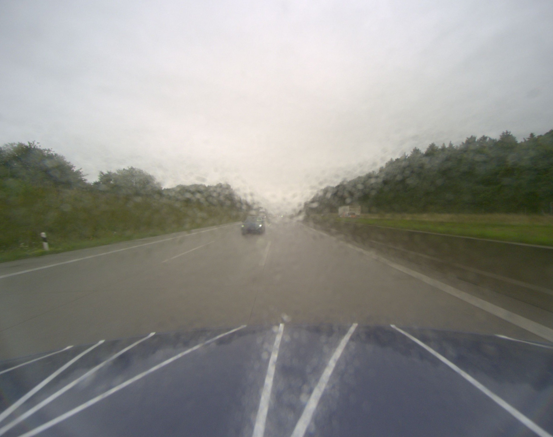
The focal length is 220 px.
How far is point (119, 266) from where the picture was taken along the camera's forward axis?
7936 millimetres

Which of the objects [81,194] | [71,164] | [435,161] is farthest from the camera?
[435,161]

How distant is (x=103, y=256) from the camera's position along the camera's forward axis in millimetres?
10196

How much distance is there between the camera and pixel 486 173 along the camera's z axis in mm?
43520

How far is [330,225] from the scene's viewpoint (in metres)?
16.7

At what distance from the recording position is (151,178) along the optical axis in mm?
42265

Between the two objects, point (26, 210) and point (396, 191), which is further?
point (396, 191)

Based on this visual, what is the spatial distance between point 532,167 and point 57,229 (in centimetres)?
4853

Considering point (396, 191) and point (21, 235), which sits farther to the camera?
point (396, 191)

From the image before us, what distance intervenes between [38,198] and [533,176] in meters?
52.4

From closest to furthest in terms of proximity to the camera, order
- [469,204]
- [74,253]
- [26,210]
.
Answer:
[74,253]
[26,210]
[469,204]

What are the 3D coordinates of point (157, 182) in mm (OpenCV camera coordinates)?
(-27303, -8347, 50552)

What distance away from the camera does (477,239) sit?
5.01 m

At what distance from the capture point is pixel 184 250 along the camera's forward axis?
35.3 ft

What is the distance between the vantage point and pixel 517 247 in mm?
3731

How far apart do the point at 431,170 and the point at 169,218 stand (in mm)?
69440

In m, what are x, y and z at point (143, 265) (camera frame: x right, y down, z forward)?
(-4.68, 1.67, 7.79)

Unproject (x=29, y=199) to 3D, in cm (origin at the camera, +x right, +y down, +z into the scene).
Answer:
(-1988, -152, 1803)

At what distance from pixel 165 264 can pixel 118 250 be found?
615 cm

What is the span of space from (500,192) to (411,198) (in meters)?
21.4

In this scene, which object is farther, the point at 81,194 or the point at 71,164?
the point at 71,164

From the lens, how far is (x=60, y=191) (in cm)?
2325

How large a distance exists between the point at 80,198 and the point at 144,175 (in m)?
19.4
